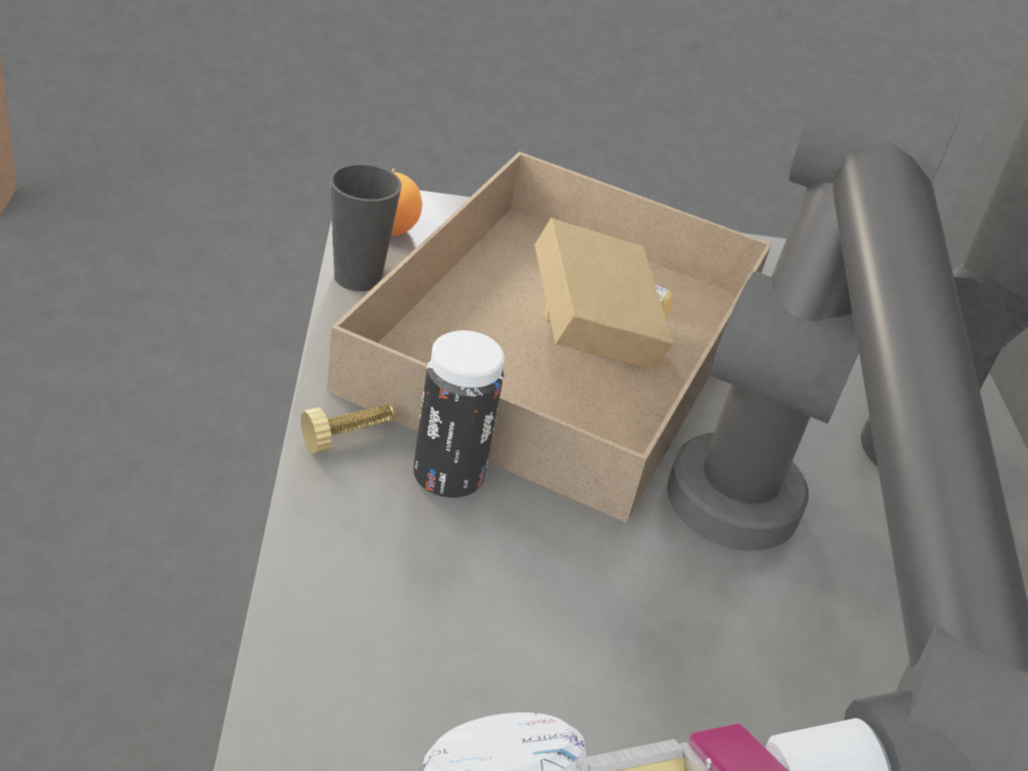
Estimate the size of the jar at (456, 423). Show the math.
Real size ≈ 14.4 cm
Opposite edges: (444, 496), (472, 332)
Size in pixels = √((472 - 444)² + (496 - 332)²) = 166 px
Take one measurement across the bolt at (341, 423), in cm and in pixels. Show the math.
Real size ≈ 8.2 cm
Opposite edges: (302, 433), (392, 411)
Size in pixels = √((392 - 302)² + (433 - 411)²) = 93 px
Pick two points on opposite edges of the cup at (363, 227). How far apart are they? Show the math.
Real size ≈ 6.0 cm
Opposite edges: (331, 227), (392, 227)
Size in pixels = 392 - 331 = 61 px
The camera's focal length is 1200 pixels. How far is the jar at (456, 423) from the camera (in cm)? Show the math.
Depth = focal length · real size / size in pixels = 1200 · 14.4 / 166 = 104.1 cm
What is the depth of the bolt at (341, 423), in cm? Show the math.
Depth = focal length · real size / size in pixels = 1200 · 8.2 / 93 = 105.8 cm
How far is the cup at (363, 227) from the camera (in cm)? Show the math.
Depth = focal length · real size / size in pixels = 1200 · 6.0 / 61 = 118.0 cm
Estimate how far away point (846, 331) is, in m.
0.912
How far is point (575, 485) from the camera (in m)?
1.035
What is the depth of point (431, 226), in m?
1.345
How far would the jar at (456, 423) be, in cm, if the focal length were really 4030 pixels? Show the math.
Depth = focal length · real size / size in pixels = 4030 · 14.4 / 166 = 349.6 cm
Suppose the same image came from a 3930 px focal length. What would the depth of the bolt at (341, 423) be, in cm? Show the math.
Depth = focal length · real size / size in pixels = 3930 · 8.2 / 93 = 346.5 cm
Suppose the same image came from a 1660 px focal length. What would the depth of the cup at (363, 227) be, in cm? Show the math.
Depth = focal length · real size / size in pixels = 1660 · 6.0 / 61 = 163.3 cm
